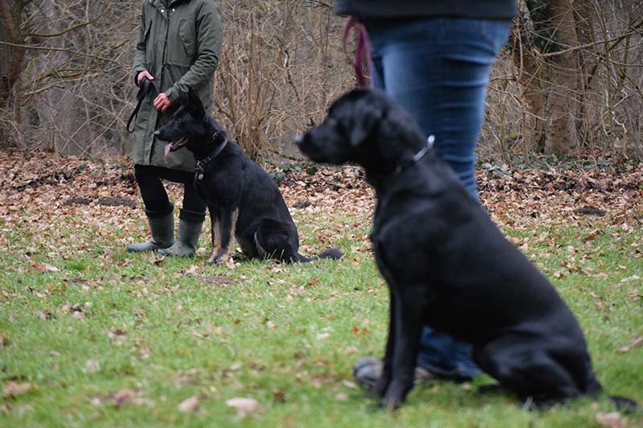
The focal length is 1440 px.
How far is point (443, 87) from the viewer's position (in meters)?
6.61

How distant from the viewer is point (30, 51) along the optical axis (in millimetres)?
38281

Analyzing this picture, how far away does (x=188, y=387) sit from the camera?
6.88 metres

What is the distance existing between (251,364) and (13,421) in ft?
5.52

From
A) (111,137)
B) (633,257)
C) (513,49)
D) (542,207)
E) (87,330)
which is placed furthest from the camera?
(111,137)

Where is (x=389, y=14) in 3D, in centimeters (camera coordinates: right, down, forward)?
(30, -88, 638)

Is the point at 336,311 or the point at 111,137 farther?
the point at 111,137

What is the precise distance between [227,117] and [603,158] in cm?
776

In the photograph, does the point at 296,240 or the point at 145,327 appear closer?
the point at 145,327

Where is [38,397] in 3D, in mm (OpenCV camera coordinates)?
(-1393, 906, 7094)

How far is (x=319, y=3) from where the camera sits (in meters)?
30.2

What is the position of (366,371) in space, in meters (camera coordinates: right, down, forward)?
(0.22, 0.75, 6.83)

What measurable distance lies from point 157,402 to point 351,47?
88.2 ft

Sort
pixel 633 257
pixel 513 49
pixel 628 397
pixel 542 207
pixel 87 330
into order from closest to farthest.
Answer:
1. pixel 628 397
2. pixel 87 330
3. pixel 633 257
4. pixel 542 207
5. pixel 513 49

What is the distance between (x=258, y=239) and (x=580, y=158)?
1671 cm

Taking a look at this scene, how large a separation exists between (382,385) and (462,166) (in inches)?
47.5

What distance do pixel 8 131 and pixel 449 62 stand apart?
1124 inches

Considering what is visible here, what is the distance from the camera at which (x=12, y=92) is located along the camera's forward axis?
110 feet

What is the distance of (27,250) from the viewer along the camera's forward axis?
16.3 m

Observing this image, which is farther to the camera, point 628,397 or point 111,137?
point 111,137

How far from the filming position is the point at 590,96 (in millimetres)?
30672

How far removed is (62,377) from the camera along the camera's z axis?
7.64m

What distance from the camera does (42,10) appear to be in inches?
1394
